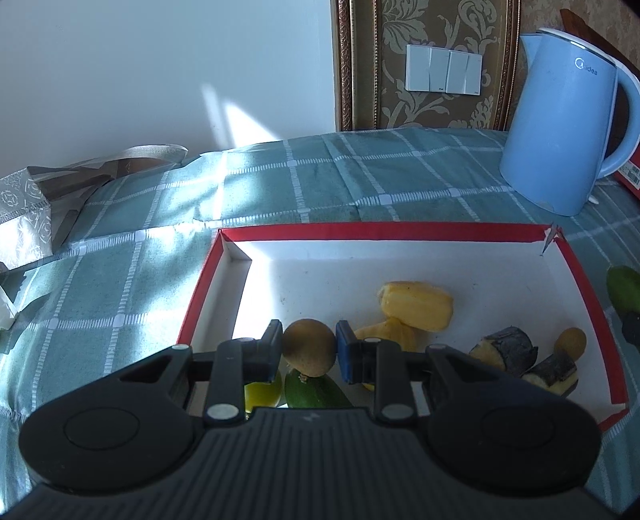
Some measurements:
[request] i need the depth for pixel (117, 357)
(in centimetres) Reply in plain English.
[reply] About 19.3 centimetres from the camera.
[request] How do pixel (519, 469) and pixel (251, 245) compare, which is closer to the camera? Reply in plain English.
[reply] Looks like pixel (519, 469).
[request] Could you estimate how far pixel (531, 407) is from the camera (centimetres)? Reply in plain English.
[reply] Pixel (531, 407) sits about 5.0 centimetres away.
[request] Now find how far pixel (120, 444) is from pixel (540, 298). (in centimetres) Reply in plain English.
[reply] They're about 29.1 centimetres apart.
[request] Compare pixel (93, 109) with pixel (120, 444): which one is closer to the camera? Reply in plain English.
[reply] The nearer one is pixel (120, 444).
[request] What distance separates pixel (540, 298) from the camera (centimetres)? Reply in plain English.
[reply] Pixel (540, 298) sits about 20.3 centimetres away.
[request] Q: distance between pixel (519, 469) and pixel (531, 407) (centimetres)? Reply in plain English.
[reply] Estimated: 2.1 centimetres.
